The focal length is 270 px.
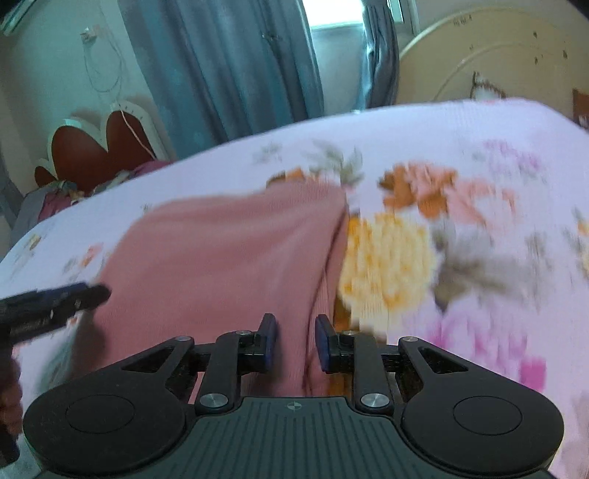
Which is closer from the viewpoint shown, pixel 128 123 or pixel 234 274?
pixel 234 274

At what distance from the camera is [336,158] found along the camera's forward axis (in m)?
0.374

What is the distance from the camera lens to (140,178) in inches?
22.69

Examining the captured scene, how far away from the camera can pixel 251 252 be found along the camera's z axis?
0.220 meters

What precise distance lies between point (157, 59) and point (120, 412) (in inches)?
60.39

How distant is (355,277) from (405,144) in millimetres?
258

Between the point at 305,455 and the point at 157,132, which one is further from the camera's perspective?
the point at 157,132

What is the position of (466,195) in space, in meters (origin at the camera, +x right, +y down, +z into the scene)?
(0.196, -0.067, 0.254)

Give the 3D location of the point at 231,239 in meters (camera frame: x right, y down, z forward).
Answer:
(-0.051, -0.014, 0.236)

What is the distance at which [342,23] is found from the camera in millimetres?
943

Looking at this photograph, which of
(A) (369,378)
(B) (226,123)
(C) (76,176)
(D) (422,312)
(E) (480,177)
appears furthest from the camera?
(C) (76,176)

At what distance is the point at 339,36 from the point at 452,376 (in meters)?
1.443

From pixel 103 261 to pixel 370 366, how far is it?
1.383 feet

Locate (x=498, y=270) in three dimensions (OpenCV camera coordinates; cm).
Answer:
(17.5, 1.2, 18.1)

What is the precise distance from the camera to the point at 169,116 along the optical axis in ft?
4.018

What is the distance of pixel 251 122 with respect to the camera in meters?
1.258

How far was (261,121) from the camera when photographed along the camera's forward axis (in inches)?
49.34

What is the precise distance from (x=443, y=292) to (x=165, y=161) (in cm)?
163.0

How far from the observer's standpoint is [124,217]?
1.443 ft

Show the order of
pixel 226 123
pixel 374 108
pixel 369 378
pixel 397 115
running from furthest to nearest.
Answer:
pixel 226 123
pixel 374 108
pixel 397 115
pixel 369 378

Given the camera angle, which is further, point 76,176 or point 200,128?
point 76,176

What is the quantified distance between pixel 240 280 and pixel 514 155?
0.412 meters

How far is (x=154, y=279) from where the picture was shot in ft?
0.722
